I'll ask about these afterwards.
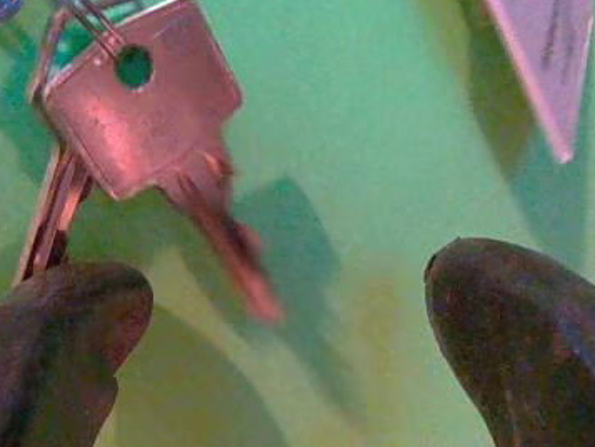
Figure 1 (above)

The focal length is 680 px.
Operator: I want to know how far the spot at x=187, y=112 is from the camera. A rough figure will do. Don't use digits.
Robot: ten centimetres
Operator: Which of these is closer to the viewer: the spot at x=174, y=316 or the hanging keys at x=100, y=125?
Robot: the hanging keys at x=100, y=125
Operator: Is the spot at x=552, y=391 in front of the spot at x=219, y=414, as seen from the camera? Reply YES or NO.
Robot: YES
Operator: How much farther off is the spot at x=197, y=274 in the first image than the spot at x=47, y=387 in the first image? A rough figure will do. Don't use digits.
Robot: five centimetres
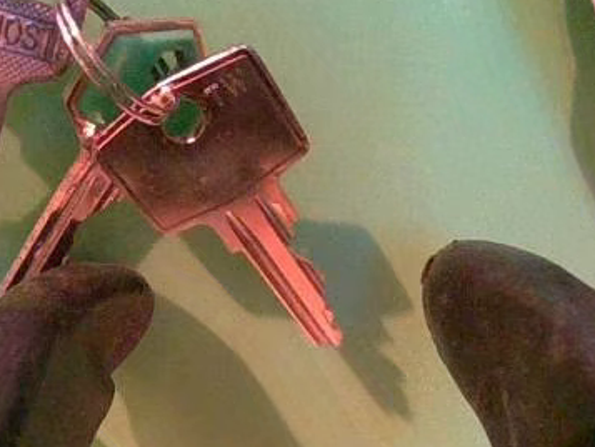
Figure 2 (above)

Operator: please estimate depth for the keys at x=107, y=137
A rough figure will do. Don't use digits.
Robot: nine centimetres
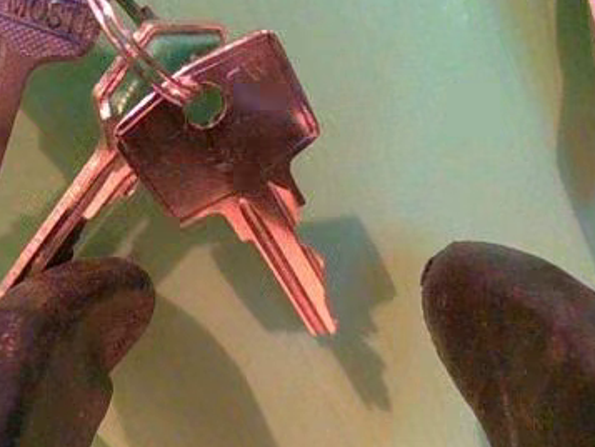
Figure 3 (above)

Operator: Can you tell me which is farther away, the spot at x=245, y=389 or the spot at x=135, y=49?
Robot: the spot at x=245, y=389
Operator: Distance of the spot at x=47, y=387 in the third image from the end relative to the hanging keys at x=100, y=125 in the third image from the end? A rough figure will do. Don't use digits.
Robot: four centimetres
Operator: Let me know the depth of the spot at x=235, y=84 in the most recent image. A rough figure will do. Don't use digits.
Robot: nine centimetres
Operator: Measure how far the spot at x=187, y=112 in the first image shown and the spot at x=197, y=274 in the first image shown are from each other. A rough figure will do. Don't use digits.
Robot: three centimetres
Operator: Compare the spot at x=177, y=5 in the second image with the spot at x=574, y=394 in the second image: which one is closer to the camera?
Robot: the spot at x=574, y=394 in the second image
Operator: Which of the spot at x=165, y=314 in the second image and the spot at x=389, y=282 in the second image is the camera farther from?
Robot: the spot at x=389, y=282 in the second image
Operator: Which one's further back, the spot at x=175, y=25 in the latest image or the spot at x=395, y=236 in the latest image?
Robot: the spot at x=395, y=236 in the latest image
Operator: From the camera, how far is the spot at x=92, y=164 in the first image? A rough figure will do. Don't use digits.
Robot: ten centimetres
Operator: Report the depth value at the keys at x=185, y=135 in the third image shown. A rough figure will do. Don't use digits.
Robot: nine centimetres
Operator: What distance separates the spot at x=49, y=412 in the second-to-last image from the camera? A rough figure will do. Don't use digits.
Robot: seven centimetres
